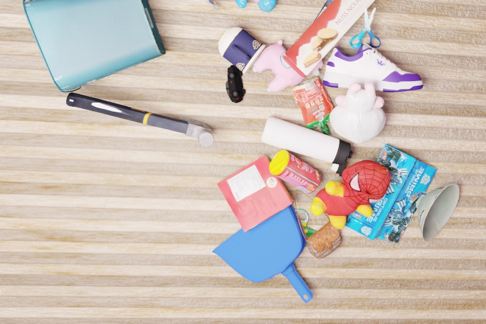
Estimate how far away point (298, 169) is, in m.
1.108
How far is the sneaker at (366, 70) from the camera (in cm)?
111.7
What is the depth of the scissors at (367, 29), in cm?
109.2
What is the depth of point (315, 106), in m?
1.127
